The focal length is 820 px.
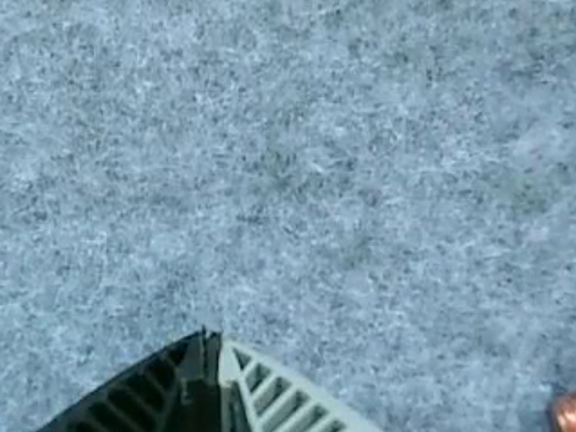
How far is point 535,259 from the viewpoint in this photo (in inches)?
5.04

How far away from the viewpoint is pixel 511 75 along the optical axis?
0.13 meters

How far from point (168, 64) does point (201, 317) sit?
4.1 centimetres

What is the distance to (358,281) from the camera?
128 mm

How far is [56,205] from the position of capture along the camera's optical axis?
0.13 m

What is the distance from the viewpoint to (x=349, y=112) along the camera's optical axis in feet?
0.42

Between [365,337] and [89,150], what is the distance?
0.05m

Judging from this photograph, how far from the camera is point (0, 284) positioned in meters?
0.13

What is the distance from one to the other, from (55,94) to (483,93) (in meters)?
0.07

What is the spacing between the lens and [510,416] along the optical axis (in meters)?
0.13

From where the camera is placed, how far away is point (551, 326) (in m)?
0.13

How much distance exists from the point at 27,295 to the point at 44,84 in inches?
1.34

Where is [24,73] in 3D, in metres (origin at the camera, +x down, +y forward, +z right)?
(-0.023, 0.130, -0.043)

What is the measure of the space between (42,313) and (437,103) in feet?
0.23

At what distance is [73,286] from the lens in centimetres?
12.8

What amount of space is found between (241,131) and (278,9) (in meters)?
0.02

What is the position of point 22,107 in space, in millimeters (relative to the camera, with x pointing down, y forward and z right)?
(-17, 130, -43)

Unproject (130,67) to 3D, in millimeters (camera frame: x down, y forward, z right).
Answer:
(-24, 130, -25)
